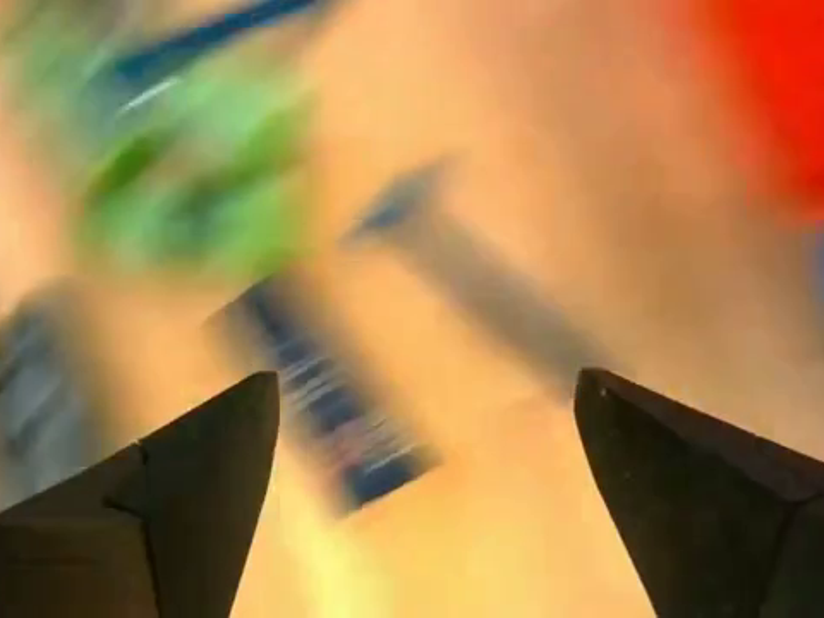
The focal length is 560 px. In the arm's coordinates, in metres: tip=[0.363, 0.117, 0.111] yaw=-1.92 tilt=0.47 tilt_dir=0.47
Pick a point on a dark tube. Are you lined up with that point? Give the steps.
Dark tube: at (339, 421)
Spot straight below the gripper: (518, 344)
Offset right in the image ≈ -0.075 m
Offset up in the image ≈ -0.036 m
Image right, in the arm's axes = (cos(yaw), sin(yaw)) = (cos(-1.92), sin(-1.92)) = (-0.342, -0.940)
Image up, in the arm's axes = (-sin(yaw), cos(yaw)) = (0.940, -0.342)
Move = offset right × image right + offset up × image up = -0.075 × (-0.342, -0.940) + (-0.036) × (0.940, -0.342) = (-0.008, 0.083) m
New position = tip + move = (0.363, 0.117) + (-0.008, 0.083) = (0.355, 0.200) m
Distance to move = √((-0.008)² + 0.083²) = 0.083 m
Lined up (within 0.02 m)? 0.083 ≥ 0.02, so no
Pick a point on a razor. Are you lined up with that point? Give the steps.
Razor: at (467, 266)
Spot straight below the gripper: (518, 344)
Offset right in the image ≈ -0.019 m
Offset up in the image ≈ 0.030 m
Image right, in the arm's axes = (cos(yaw), sin(yaw)) = (cos(-1.92), sin(-1.92)) = (-0.342, -0.940)
Image up, in the arm's axes = (-sin(yaw), cos(yaw)) = (0.940, -0.342)
Move = offset right × image right + offset up × image up = -0.019 × (-0.342, -0.940) + 0.030 × (0.940, -0.342) = (0.035, 0.008) m
New position = tip + move = (0.363, 0.117) + (0.035, 0.008) = (0.398, 0.125) m
Distance to move = √(0.035² + 0.008²) = 0.036 m
Lined up (within 0.02 m)? 0.036 ≥ 0.02, so no
